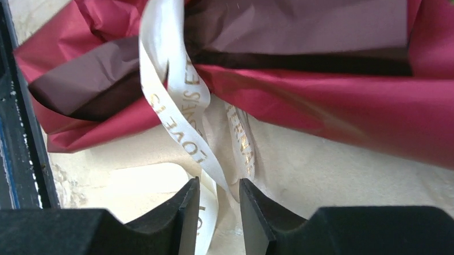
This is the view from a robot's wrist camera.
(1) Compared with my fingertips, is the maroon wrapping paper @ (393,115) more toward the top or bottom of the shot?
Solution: Top.
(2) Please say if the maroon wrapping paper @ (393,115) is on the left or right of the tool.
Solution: Right.
